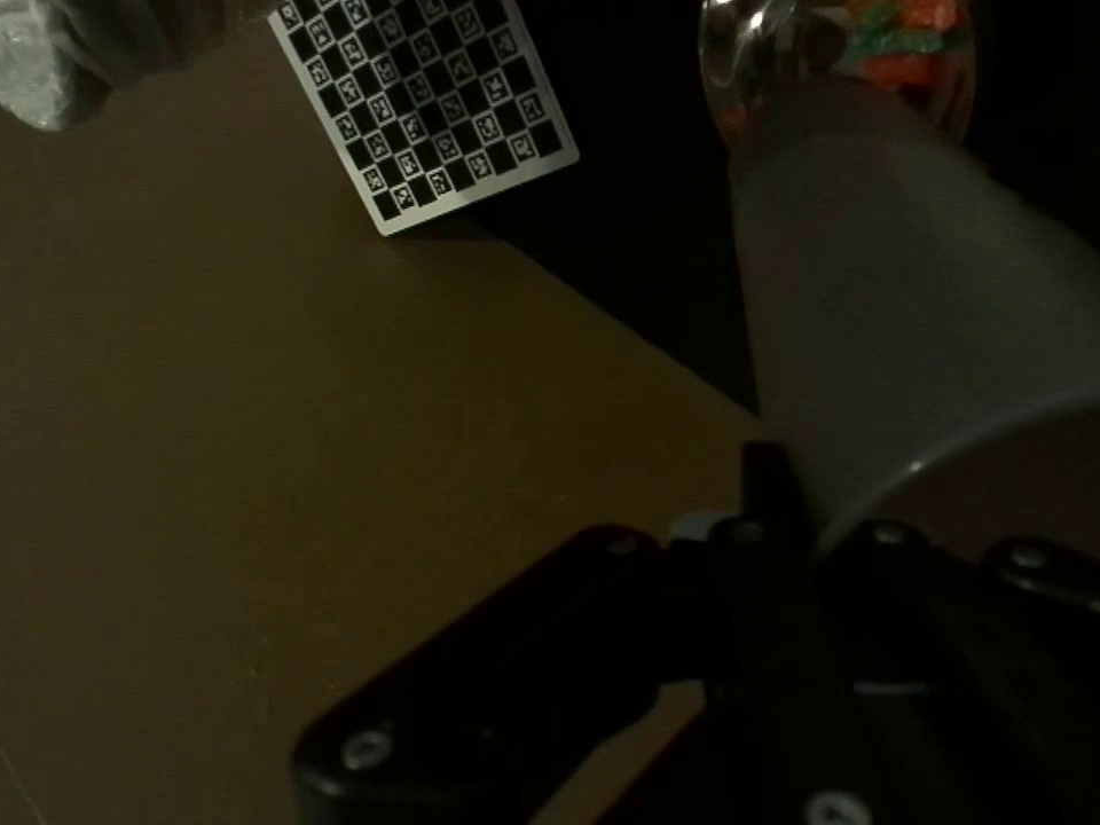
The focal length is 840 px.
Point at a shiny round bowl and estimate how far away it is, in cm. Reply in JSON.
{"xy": [897, 44], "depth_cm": 33.7}
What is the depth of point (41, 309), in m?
0.549
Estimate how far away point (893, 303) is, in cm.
15.0
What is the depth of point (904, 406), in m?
0.130
